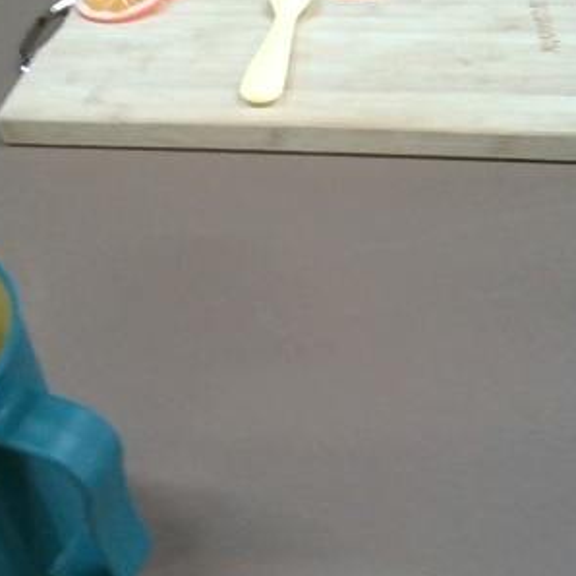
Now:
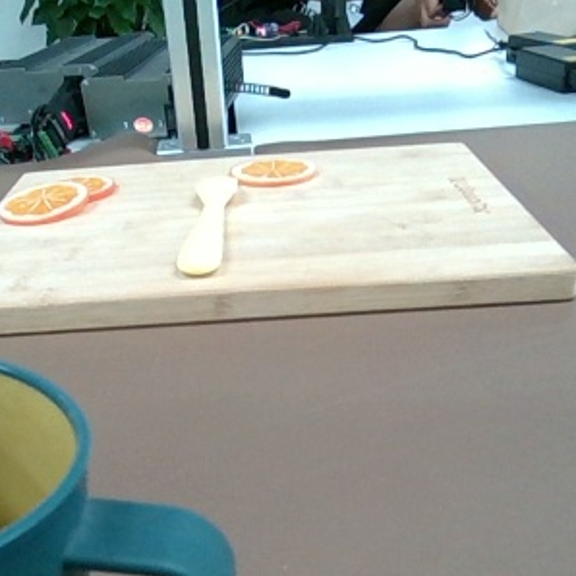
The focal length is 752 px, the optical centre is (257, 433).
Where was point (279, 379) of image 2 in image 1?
[317, 221]
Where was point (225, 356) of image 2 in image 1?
[273, 190]
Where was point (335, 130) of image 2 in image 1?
out of view
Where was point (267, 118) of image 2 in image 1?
out of view
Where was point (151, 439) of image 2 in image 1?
[199, 268]
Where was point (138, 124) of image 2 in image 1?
out of view
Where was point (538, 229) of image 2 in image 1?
out of view
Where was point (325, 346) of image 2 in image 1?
[365, 190]
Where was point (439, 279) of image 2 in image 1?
[484, 131]
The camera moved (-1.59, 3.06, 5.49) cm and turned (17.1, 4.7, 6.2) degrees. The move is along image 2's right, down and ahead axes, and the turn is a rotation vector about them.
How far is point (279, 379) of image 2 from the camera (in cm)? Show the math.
Match in image 1: (317, 221)
Lens distortion: small
With the camera's turn undone = (317, 221) rotated by (-17.1, -4.7, -6.2) degrees = (243, 449)
Disparity in y = 449 − 379 = 70 px
Pixels from centre = 449 − 433 = 16 px
Depth = (focal length × move down − pixels from centre × move ahead) / disparity = (752 × 3.06 − 16 × 5.49) / 70 = (2301.12 − 87.84) / 70 = 2213.28 / 70 = 31.6 cm
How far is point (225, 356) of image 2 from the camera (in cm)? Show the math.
Match in image 1: (273, 190)
Lens distortion: small
With the camera's turn undone = (273, 190) rotated by (-17.1, -4.7, -6.2) degrees = (198, 425)
Disparity in y = 425 − 356 = 69 px
Pixels from centre = 425 − 433 = -8 px
Depth = (focal length × move down − pixels from centre × move ahead) / disparity = (752 × 3.06 − (-8) × 5.49) / 69 = (2301.12 − (-43.92)) / 69 = 2345.04 / 69 = 34.0 cm
